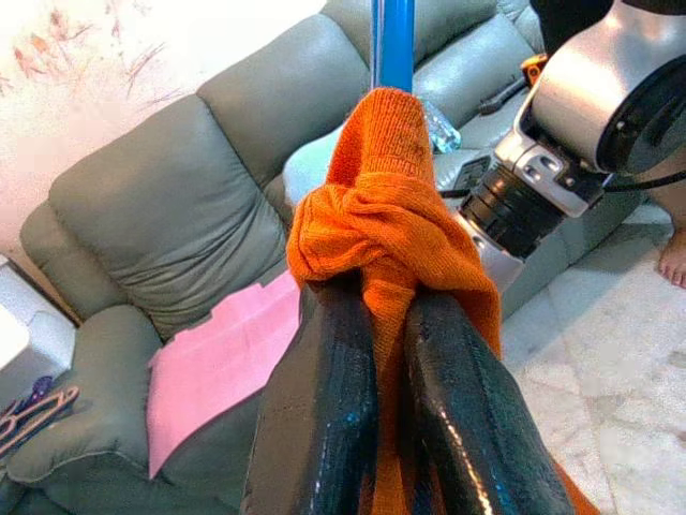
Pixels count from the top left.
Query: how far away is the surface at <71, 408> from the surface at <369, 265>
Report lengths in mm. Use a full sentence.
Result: The vector from the surface at <369, 265> to the surface at <71, 408> has a length of 982mm.
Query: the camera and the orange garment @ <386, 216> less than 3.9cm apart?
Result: Nope
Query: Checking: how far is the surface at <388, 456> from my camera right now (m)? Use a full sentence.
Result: Relative to the camera, the surface at <388, 456> sits at a depth of 0.076m.
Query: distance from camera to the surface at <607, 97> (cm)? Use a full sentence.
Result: From the lens, the surface at <607, 97> is about 21.8cm away.
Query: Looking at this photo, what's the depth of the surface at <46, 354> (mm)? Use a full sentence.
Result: The range from the camera to the surface at <46, 354> is 950mm.
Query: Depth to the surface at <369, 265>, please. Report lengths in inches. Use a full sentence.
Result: Seen from the camera, the surface at <369, 265> lies at a depth of 3.2in.
